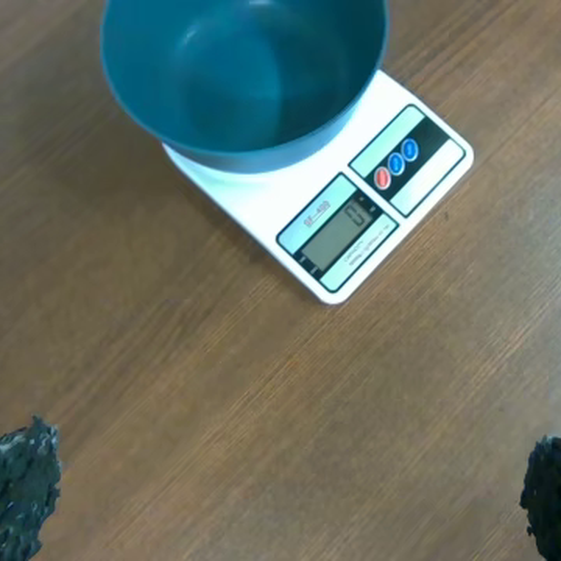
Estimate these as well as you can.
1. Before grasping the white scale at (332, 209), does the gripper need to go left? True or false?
false
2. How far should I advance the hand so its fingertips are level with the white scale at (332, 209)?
10.4 in
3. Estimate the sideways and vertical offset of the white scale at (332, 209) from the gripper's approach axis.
right by 0.9 in, down by 1.4 in
